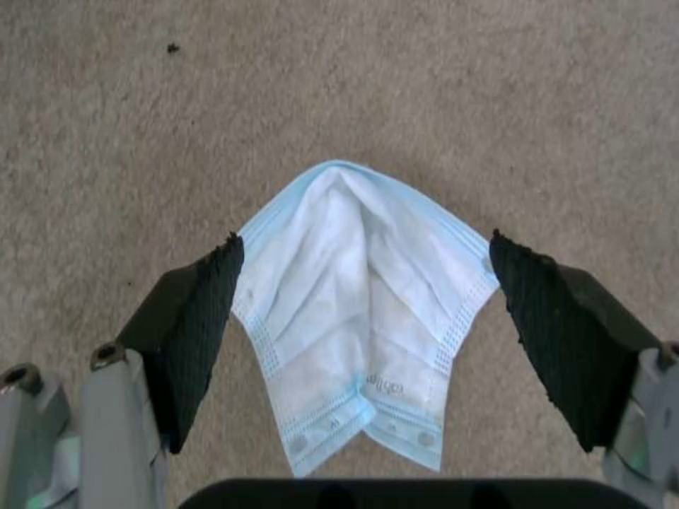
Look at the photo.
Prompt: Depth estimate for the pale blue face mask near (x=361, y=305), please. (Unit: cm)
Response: That's 15.8 cm.

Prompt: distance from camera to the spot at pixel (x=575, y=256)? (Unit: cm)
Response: It's 17.9 cm away.

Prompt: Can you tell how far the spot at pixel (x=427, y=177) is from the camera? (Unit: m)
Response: That's 0.181 m.

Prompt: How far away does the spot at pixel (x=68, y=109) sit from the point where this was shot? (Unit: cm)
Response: It's roughly 17.7 cm from the lens.

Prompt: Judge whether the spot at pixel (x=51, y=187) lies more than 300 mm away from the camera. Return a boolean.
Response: False

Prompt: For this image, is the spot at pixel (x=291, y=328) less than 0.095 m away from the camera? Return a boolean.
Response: False

